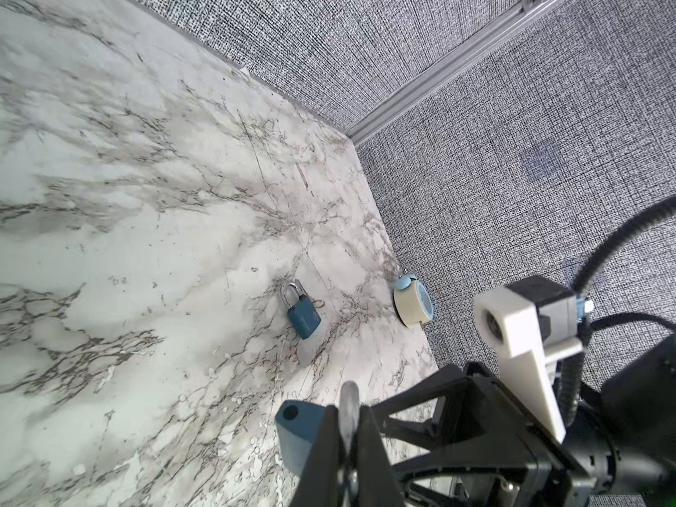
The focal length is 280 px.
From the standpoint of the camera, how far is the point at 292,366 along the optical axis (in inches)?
11.71

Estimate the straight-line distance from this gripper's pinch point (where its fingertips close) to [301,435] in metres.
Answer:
0.030

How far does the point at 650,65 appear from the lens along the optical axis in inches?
19.92

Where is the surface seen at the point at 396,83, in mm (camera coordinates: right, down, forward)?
(141, -374, 677)

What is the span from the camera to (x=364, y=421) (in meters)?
0.082

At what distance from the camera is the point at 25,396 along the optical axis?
0.148 m

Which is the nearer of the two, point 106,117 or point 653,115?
point 106,117

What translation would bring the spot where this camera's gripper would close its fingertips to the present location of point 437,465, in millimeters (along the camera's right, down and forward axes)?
(54, 59, 63)

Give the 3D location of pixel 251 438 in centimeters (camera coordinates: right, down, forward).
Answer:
(-7.1, 14.3, 23.3)

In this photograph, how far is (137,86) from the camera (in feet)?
0.892

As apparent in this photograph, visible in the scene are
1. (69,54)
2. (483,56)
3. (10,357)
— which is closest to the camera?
(10,357)

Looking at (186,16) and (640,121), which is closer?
(186,16)

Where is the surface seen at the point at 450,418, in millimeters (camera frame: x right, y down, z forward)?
(85, 117, 210)

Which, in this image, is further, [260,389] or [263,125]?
[263,125]

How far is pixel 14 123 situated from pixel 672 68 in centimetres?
88.2

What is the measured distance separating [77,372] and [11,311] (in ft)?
0.145

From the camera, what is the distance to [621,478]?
178mm

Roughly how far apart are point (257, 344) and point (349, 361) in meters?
0.155

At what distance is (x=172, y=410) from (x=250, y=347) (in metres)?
0.079

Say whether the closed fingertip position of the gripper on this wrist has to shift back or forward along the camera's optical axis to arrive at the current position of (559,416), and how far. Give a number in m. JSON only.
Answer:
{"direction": "forward", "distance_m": 0.070}

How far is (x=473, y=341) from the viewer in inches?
26.69

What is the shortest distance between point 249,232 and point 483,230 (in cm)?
55.1

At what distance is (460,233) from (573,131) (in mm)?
280

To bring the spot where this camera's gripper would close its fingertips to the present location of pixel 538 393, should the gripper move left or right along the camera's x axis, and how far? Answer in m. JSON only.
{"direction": "right", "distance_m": 0.119}

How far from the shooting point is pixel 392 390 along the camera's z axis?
44.6cm

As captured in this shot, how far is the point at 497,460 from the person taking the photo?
15.2cm

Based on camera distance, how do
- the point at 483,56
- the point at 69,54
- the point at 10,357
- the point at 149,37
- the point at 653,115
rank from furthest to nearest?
the point at 483,56 → the point at 653,115 → the point at 149,37 → the point at 69,54 → the point at 10,357
